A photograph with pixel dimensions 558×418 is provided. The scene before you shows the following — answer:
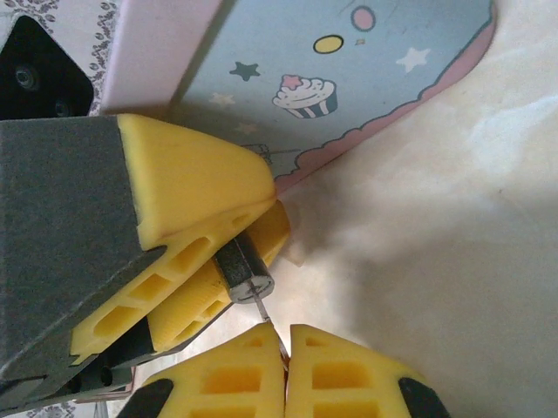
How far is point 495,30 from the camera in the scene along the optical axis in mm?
77

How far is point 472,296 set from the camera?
0.073 metres

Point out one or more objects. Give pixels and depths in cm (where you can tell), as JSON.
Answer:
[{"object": "padlock", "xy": [243, 273], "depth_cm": 8.8}, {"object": "key", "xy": [264, 312]}]

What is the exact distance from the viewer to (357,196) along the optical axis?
10.9 cm

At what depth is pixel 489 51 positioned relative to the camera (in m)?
0.078

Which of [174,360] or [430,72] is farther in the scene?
[174,360]

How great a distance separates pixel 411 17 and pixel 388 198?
4.6 centimetres

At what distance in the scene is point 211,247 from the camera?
8.4 cm

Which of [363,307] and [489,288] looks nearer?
[489,288]

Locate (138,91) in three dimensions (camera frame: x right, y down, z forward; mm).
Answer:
(-33, -28, 79)

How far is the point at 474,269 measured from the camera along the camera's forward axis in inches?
2.91

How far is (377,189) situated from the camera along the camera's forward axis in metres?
0.102

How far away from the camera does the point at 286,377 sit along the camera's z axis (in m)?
0.069

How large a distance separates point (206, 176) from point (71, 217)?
0.093ft

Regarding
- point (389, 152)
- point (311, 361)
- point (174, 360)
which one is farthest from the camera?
point (174, 360)

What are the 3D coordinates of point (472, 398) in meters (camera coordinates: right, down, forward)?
(0.040, 0.039, 0.071)

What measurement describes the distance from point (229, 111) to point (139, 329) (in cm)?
7.3

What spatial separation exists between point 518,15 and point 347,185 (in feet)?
0.198
